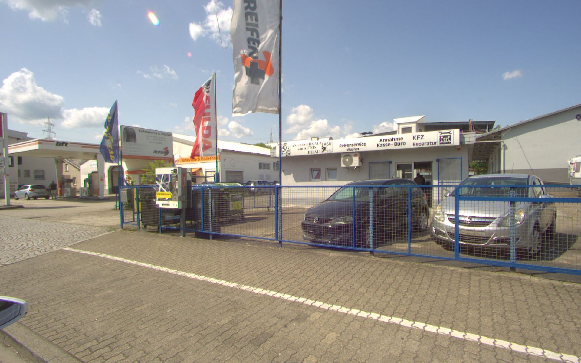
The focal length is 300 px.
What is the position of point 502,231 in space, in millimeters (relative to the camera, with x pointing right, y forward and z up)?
(3523, 4937, -711)

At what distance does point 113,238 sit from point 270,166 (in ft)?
98.6

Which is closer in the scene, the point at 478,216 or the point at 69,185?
the point at 478,216

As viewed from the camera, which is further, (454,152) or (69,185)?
(69,185)

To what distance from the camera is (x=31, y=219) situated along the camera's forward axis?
1239 centimetres

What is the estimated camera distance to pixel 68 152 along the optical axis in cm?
2846

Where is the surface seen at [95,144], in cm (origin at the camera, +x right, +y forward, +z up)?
(-1797, 2730, 380)

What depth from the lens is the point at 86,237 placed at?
7.98 meters

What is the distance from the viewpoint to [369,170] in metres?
14.7

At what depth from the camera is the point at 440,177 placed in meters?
13.1

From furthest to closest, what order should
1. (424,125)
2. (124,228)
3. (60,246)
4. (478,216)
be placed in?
(424,125) → (124,228) → (60,246) → (478,216)

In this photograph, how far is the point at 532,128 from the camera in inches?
1047

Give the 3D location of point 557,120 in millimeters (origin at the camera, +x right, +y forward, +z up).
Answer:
(23044, 25653, 5515)

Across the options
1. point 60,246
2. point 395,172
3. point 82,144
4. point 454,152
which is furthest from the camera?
point 82,144

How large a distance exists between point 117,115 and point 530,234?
19.1 metres

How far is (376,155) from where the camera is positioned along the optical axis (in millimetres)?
14484

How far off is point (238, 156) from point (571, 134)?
99.5 feet

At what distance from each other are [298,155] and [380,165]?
4351 mm

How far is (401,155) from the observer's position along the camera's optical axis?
13.9 m

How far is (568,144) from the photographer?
2533 cm

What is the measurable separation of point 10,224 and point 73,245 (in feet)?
20.6

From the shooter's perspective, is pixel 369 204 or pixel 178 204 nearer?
pixel 369 204

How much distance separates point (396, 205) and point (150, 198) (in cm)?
717
